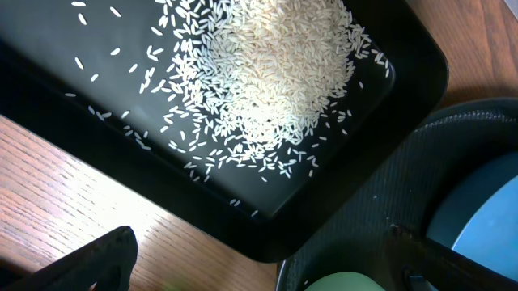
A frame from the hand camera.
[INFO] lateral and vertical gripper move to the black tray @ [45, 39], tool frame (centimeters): left: 12.8, up: 6.1
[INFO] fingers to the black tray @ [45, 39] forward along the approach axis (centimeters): 9.6
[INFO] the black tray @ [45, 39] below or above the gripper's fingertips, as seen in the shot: above
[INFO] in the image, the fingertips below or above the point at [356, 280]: above
